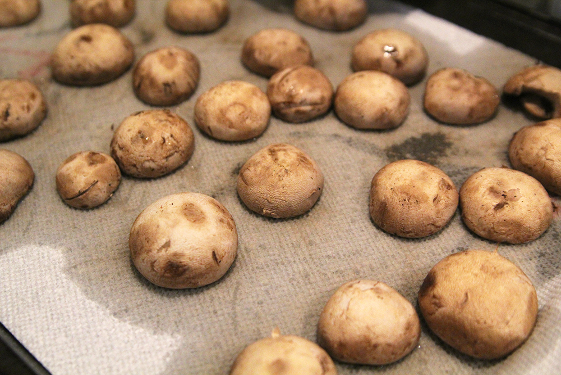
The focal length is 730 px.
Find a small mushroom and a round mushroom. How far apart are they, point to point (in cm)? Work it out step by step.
Small mushroom: at (183, 240), depth ≈ 26.3 cm
Round mushroom: at (479, 303), depth ≈ 24.8 cm
Offset in the image plane ≈ 10.4 cm
Depth offset = 26.3 - 24.8 = 1.5 cm
Distance = √(offset in the image plane² + depth offset²) = √(10.4² + 1.5²) = 10.5 cm
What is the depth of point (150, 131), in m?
0.300
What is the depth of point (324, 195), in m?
0.303
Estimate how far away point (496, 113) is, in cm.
33.3
